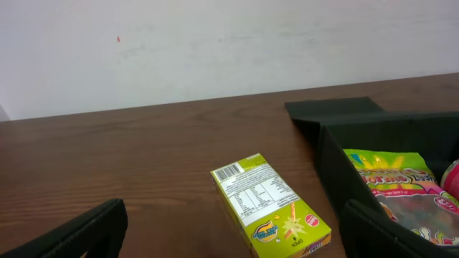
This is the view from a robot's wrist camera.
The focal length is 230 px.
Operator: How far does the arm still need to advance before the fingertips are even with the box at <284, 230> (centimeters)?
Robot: Around 10.0 cm forward.
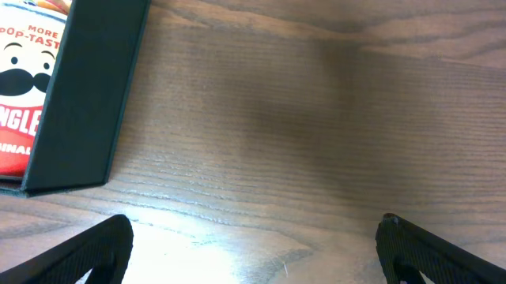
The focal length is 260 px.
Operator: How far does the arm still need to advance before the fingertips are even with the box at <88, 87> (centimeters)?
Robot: Around 9.7 cm forward.
